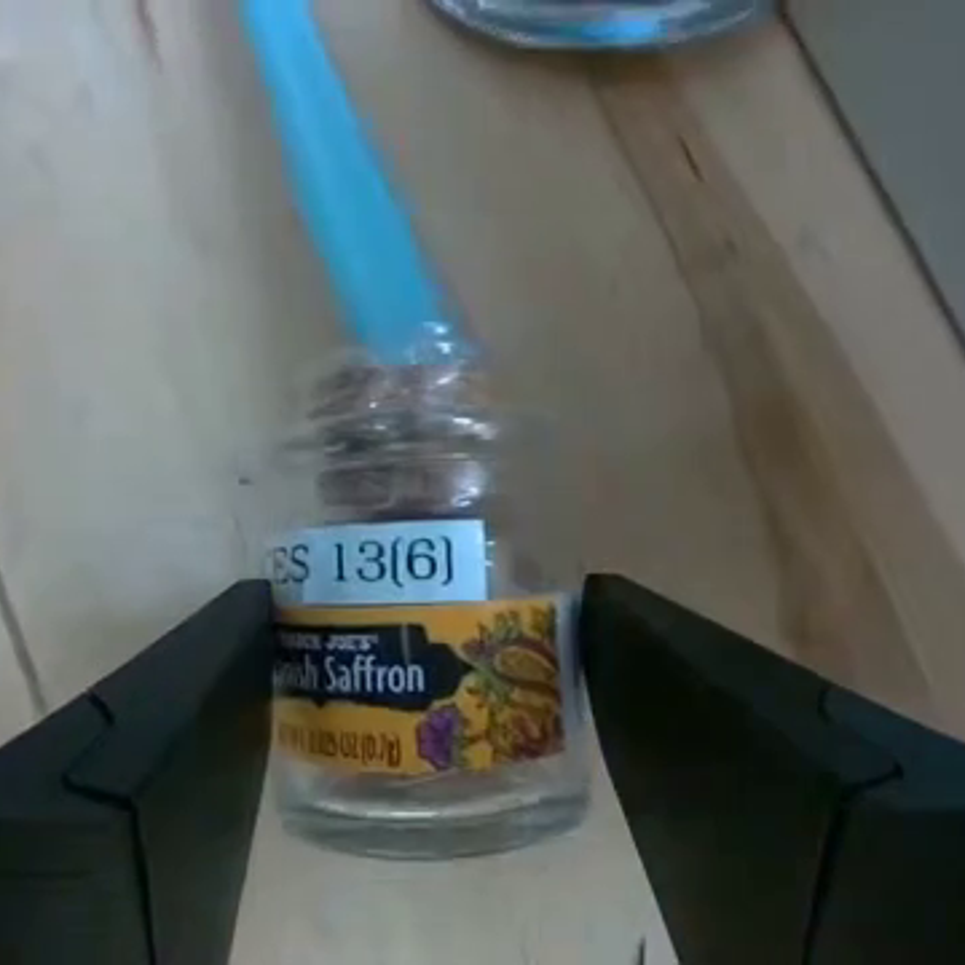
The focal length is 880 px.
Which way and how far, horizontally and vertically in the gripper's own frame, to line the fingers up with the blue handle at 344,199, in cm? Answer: 1.4 cm left, 4.8 cm up
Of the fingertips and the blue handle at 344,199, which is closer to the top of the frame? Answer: the blue handle at 344,199
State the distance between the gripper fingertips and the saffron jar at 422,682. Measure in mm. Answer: 17 mm
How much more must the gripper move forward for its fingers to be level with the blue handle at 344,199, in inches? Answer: 1.8 in
